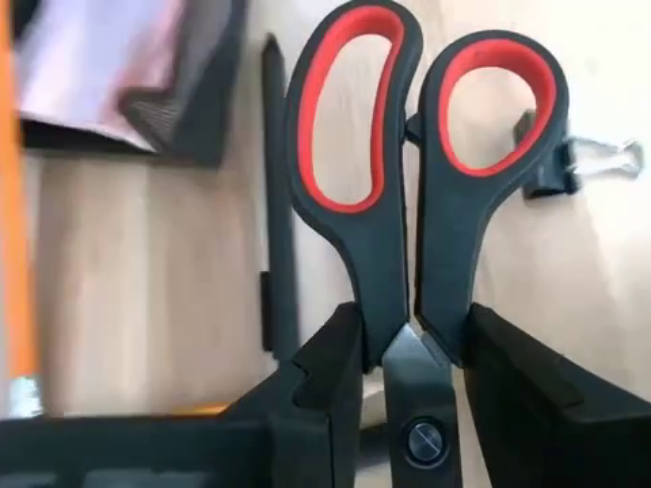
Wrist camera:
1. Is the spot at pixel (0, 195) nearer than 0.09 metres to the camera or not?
No.
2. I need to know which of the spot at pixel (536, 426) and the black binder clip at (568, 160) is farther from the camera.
The black binder clip at (568, 160).
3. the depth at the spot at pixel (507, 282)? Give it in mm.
162 millimetres.
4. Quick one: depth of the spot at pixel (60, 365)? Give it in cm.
16.9 centimetres.
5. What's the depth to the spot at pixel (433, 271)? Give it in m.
0.094 metres.
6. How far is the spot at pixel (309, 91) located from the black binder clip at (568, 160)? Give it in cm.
11.3 centimetres.
